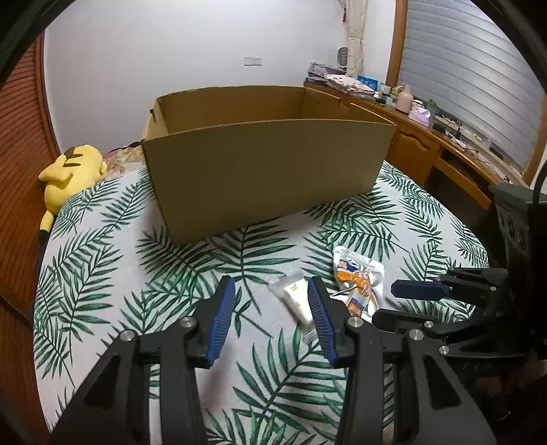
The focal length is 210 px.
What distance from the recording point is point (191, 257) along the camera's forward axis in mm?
204

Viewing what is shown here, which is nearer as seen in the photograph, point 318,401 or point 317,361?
point 318,401

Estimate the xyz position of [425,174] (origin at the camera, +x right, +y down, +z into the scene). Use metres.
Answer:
(1.012, -0.350, 1.082)

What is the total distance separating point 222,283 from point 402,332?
12.9 cm

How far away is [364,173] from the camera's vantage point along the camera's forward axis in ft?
0.90

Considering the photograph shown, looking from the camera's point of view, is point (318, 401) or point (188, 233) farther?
point (188, 233)

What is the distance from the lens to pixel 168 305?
0.16 meters

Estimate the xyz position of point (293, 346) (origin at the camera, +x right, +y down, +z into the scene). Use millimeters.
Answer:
(17, 97, 150)

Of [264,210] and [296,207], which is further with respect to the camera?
[296,207]

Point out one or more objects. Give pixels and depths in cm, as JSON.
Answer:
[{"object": "leaf-print cloth", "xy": [113, 274], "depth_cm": 17.5}]

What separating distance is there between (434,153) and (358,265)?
1.30 meters

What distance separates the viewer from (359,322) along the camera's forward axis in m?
0.07

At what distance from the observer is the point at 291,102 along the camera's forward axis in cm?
38.3

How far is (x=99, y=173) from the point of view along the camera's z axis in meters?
0.73

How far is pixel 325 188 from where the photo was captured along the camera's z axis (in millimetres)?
258

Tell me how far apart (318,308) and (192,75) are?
6.562 feet

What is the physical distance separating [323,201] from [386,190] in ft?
0.48

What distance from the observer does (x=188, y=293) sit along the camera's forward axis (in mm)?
176
